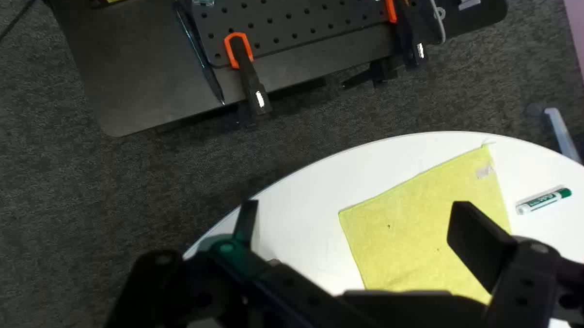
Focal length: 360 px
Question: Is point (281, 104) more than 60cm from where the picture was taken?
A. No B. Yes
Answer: B

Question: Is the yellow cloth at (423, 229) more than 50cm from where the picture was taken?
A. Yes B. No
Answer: A

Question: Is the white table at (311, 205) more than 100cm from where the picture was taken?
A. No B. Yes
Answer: A

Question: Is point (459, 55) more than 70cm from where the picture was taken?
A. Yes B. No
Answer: A

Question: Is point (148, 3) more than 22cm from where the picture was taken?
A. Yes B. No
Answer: A

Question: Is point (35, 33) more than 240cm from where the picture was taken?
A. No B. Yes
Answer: A

